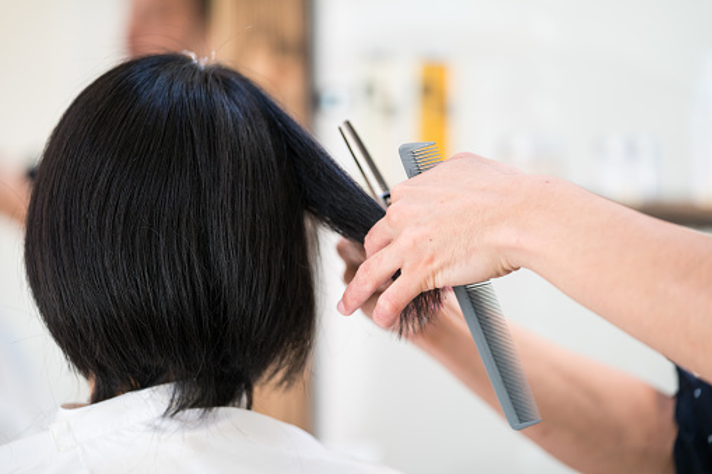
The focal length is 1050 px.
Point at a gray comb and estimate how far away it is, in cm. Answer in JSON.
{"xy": [486, 320], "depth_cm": 57.4}
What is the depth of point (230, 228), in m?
0.580
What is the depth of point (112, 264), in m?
0.570
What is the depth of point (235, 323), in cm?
59.6
